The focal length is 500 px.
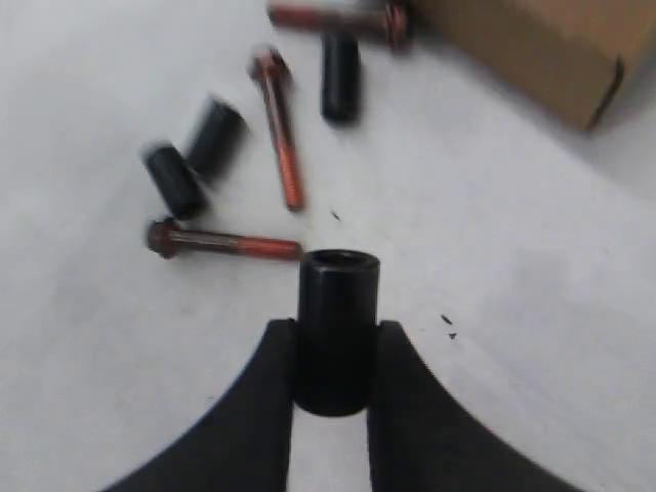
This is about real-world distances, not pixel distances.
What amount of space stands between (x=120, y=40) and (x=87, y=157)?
0.243 ft

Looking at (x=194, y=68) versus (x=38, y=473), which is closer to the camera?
(x=38, y=473)

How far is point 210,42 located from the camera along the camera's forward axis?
0.948 feet

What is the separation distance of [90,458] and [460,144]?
23.1cm

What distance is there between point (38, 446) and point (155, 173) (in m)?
0.144

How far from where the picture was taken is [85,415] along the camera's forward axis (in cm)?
24.6

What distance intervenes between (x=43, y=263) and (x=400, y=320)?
7.63 inches

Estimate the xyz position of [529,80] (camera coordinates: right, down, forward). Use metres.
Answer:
(0.089, -0.065, 0.230)

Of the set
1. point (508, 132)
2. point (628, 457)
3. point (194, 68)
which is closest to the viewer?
point (628, 457)

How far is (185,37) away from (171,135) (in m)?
0.061

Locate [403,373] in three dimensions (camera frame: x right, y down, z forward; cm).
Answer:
(1.3, 2.7, 9.1)

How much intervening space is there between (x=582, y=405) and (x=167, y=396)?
183 millimetres

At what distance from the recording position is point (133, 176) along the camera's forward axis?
0.278 metres

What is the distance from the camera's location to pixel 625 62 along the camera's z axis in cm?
18.3

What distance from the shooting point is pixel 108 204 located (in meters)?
0.277

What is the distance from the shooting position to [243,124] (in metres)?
0.267

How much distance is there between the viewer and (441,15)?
242 millimetres

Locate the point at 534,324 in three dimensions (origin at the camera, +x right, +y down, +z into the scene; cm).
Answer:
(8.6, 4.3, 21.7)

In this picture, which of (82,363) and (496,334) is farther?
(82,363)

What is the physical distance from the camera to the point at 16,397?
25.7cm

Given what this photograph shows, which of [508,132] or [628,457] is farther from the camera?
[508,132]

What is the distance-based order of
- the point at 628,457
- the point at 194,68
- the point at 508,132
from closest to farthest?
the point at 628,457
the point at 508,132
the point at 194,68

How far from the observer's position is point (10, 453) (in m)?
0.249
